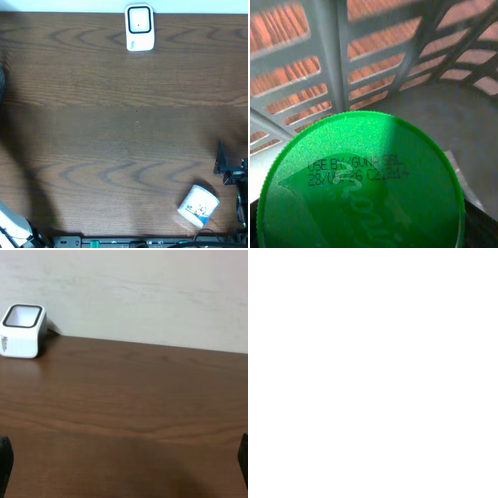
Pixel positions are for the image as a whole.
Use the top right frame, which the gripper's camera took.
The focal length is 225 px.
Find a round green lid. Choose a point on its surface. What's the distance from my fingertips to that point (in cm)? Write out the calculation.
Where the fingertips would meet: pixel (356, 203), depth ~ 9.5 cm
Round green lid: pixel (361, 182), depth ~ 7.3 cm
Ahead = object depth - fingertip depth = 7.3 - 9.5 = -2.2 cm
Right of the fingertips ~ 0.2 cm
Down from the fingertips ~ -1.5 cm
Straight-line distance = sqrt(ahead**2 + right**2 + down**2) = sqrt((-2.2)**2 + 0.2**2 + (-1.5)**2) = 2.7 cm
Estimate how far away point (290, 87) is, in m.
0.080
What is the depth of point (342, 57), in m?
0.076
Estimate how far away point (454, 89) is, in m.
0.170
